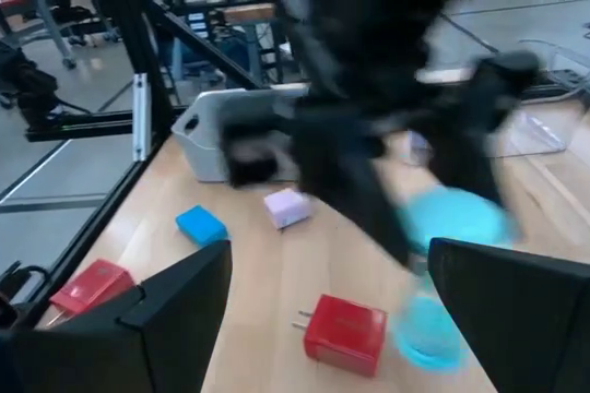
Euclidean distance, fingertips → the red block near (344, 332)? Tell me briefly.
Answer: About 0.184 metres straight-line.
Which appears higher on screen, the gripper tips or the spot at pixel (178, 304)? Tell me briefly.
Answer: In the image, the gripper tips appear higher than the spot at pixel (178, 304).
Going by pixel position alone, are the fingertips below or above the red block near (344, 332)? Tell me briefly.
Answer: The fingertips appear above the red block near (344, 332) in the camera image.
